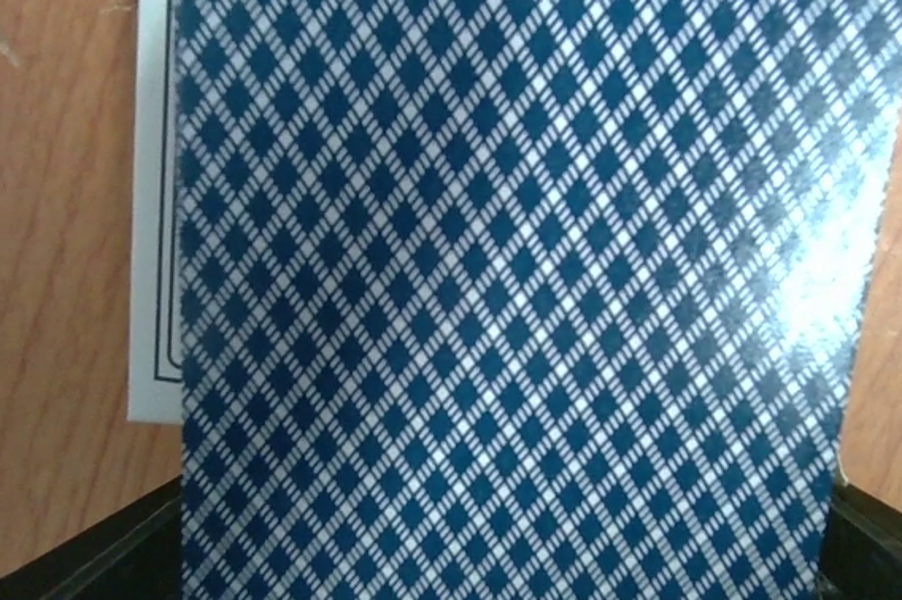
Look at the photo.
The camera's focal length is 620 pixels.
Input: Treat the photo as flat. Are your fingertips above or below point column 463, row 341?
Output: below
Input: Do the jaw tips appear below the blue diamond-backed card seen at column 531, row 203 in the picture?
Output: yes
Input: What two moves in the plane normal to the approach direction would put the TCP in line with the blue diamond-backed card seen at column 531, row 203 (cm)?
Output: right by 0.2 and up by 5.4
